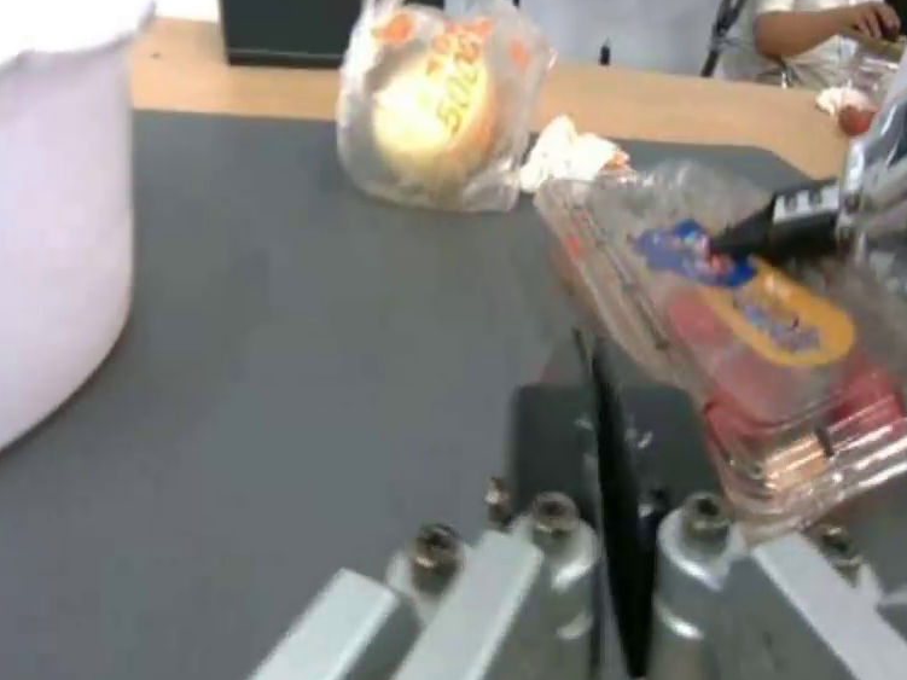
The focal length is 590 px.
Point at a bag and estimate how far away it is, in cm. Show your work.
Position in the image: (437, 87)
Endpoints: (346, 53), (534, 102)
Size in the image = √((534 - 346)² + (102 - 53)²) = 194 px
Actual size ≈ 11.3 cm
Distance from the camera = focal length × actual size / size in the image = 590 × 11.3 / 194 = 34.4 cm
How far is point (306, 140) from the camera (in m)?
0.394
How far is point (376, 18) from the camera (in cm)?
32.4
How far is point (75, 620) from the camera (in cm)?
14.8
